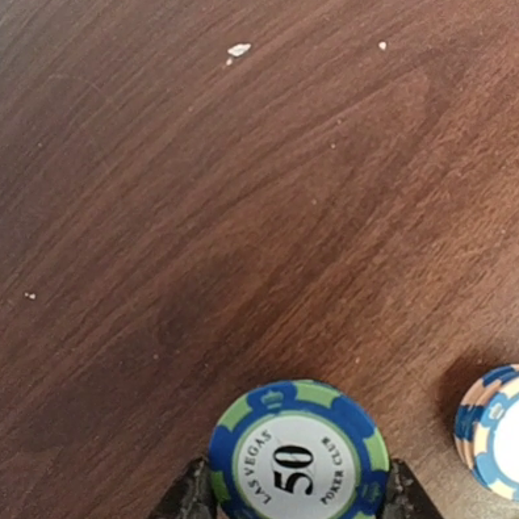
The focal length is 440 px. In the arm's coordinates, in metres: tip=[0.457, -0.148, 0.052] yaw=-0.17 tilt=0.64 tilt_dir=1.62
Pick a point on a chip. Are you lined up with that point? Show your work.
Chip: at (298, 453)
Spot straight below the gripper: (296, 482)
Error right in the image ≈ 0.001 m
Error up in the image ≈ 0.009 m
Image right, in the arm's axes = (cos(yaw), sin(yaw)) = (cos(-0.17), sin(-0.17)) = (0.986, -0.169)
Image up, in the arm's axes = (-sin(yaw), cos(yaw)) = (0.169, 0.986)
Move = error right · image right + error up · image up = 0.001 · (0.986, -0.169) + 0.009 · (0.169, 0.986) = (0.003, 0.009) m
New position = tip + move = (0.457, -0.148) + (0.003, 0.009) = (0.460, -0.139) m
Length of the move = √(0.003² + 0.009²) = 0.009 m
Lined up (within 0.02 m)? 0.009 < 0.02, so yes
